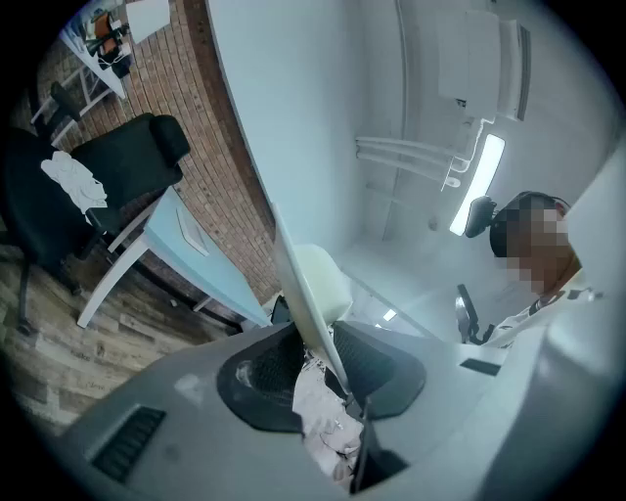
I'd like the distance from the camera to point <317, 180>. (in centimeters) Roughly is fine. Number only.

164

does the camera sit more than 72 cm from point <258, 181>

yes

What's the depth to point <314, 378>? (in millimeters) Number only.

3250

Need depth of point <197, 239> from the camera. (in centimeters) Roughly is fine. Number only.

78

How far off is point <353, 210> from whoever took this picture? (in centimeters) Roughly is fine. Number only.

252

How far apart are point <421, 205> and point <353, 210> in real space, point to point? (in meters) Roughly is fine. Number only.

1.11

